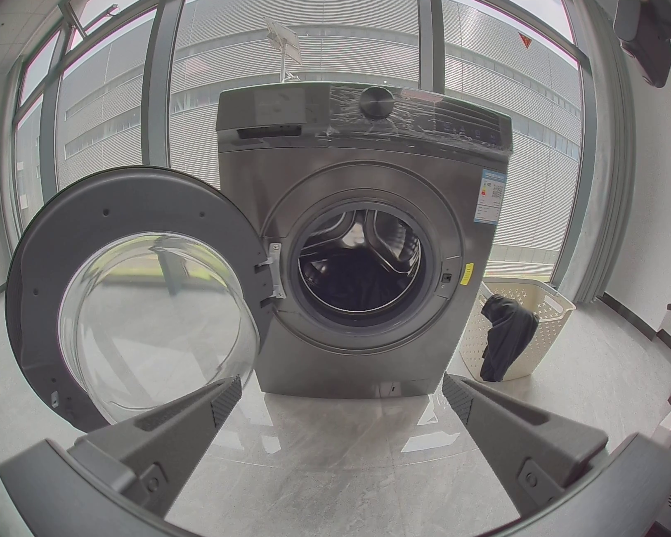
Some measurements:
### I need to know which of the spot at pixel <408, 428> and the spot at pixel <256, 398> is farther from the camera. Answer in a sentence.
Of the spot at pixel <408, 428> and the spot at pixel <256, 398>, the more remote from the camera is the spot at pixel <256, 398>.

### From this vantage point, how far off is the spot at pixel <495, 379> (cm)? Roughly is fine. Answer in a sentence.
The spot at pixel <495, 379> has a depth from the camera of 52 centimetres.

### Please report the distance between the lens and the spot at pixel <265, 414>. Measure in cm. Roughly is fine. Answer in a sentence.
The camera sees the spot at pixel <265, 414> at a depth of 58 centimetres.

